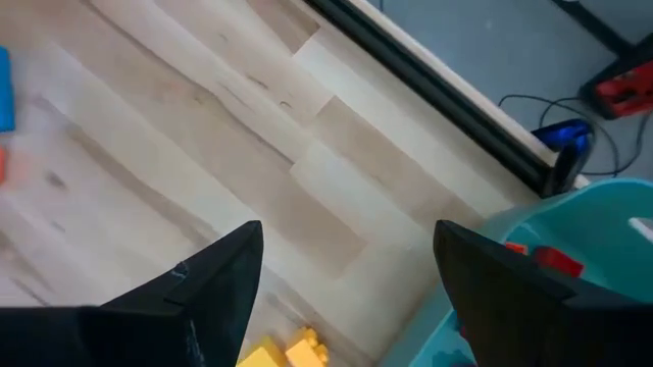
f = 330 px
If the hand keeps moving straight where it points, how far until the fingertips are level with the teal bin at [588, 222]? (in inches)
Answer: Looks like 5.3 in.
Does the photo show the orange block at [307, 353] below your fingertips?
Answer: Yep.
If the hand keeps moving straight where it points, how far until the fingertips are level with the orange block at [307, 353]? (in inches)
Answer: Looks like 3.9 in.
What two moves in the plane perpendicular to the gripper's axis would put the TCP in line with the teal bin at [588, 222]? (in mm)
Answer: The alignment correction needed for the teal bin at [588, 222] in gripper coordinates is 195 mm right and 65 mm down.
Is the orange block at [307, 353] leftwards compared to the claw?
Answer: yep
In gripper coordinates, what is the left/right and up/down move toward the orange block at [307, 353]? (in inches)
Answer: Move the gripper 1.0 in left and 6.4 in down.
